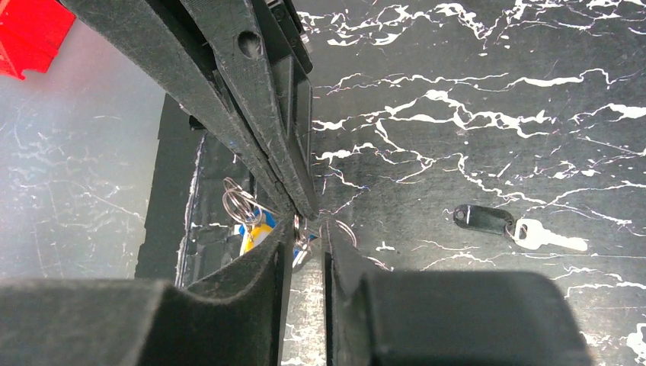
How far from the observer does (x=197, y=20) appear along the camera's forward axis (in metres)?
0.11

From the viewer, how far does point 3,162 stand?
442mm

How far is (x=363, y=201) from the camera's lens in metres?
0.32

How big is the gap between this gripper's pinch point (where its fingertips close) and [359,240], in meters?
0.17

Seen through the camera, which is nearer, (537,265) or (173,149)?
(537,265)

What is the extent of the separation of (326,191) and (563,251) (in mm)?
208

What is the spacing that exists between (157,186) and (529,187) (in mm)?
378

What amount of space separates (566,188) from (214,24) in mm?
302

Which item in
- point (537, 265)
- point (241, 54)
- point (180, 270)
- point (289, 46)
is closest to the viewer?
point (241, 54)

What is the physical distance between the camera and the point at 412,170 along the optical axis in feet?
1.03

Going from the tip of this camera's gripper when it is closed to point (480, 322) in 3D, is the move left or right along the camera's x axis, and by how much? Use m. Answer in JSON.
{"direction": "right", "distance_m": 0.023}

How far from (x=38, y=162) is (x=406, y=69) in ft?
1.56

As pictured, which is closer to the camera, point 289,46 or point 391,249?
point 289,46

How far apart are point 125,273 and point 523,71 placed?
45.5cm

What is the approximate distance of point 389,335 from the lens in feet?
0.10

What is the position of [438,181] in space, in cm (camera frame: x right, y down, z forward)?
(10.6, -0.5, 30.5)

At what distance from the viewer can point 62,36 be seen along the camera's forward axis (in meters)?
0.48

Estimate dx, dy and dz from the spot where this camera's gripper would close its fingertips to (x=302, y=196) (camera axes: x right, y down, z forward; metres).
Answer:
(-0.002, -0.013, -0.003)

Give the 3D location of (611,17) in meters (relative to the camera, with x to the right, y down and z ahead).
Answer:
(0.275, -0.161, 0.313)

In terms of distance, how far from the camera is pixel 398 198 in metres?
0.31

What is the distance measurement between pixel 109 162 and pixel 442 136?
384 millimetres

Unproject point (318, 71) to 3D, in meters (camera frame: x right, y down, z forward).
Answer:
(-0.006, -0.129, 0.369)

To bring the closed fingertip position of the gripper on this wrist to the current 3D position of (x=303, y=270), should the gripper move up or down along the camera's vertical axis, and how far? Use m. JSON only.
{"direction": "down", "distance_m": 0.061}

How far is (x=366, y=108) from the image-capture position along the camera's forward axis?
0.34 metres

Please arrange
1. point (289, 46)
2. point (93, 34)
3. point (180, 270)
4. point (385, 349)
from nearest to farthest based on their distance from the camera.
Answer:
1. point (385, 349)
2. point (289, 46)
3. point (180, 270)
4. point (93, 34)

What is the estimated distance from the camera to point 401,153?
0.32 meters

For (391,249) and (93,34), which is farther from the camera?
(93,34)
